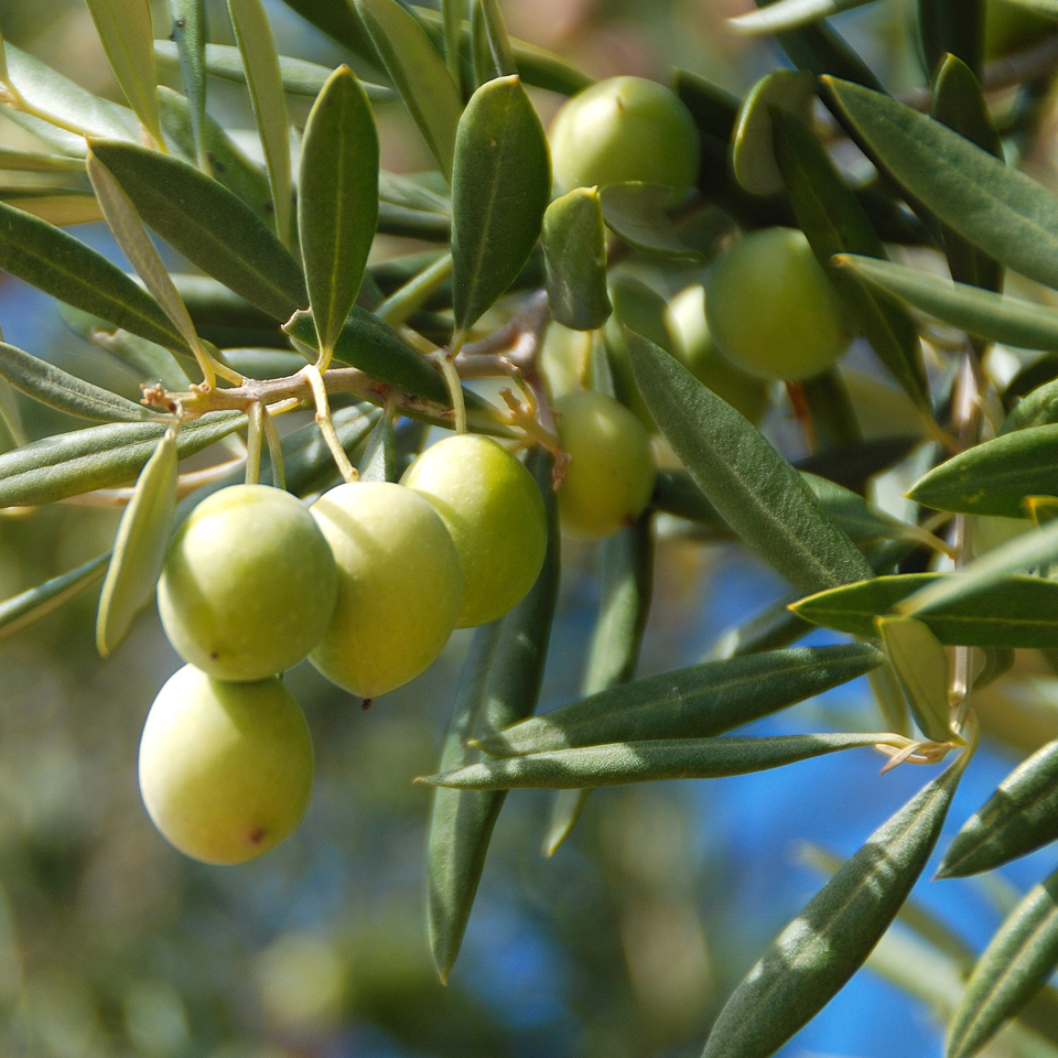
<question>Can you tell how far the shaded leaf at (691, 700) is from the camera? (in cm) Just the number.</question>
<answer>17.4</answer>
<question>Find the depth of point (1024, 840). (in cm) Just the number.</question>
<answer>16.8</answer>
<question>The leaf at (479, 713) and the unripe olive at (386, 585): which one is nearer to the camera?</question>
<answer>unripe olive</answer>
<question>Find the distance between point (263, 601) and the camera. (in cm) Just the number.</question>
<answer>14.9</answer>
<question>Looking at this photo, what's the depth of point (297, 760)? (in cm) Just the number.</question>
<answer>16.3</answer>
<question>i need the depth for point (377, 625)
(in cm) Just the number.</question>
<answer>15.7</answer>
